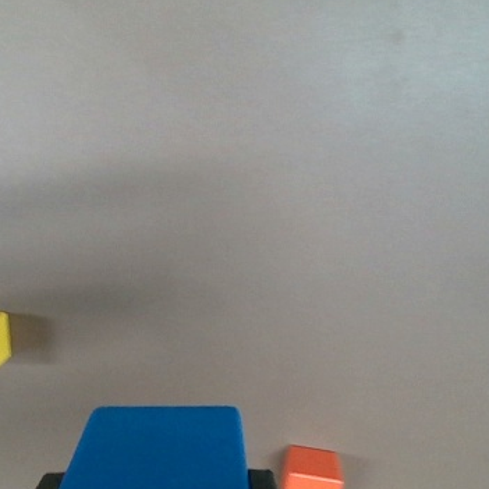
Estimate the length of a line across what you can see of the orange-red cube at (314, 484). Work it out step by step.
True span ≈ 5.6 cm
Edges: (282, 479), (341, 488)
Span in the image = √((341 − 282)² + (488 − 479)²) = 60 px
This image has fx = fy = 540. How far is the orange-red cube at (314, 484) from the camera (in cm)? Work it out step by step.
Distance = focal length × true span ÷ span in the image = 540 × 5.6 ÷ 60 = 50.4 cm
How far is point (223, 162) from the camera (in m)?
0.480
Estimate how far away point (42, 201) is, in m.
0.512
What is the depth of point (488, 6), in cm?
41.7
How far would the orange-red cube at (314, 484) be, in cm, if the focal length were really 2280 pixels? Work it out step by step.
Distance = focal length × true span ÷ span in the image = 2280 × 5.6 ÷ 60 = 212.8 cm
